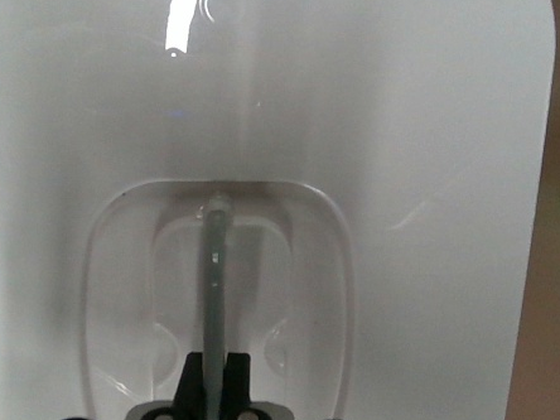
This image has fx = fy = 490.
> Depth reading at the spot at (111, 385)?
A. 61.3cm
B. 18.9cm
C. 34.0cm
B
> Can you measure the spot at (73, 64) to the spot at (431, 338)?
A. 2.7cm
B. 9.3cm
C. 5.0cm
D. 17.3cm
D
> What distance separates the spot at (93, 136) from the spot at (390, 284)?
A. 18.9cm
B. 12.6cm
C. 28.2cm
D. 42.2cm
B
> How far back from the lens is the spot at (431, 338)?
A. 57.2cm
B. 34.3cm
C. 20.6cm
C
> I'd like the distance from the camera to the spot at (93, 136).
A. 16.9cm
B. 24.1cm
A
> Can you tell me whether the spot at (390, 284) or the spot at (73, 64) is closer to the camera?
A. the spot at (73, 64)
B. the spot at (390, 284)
A
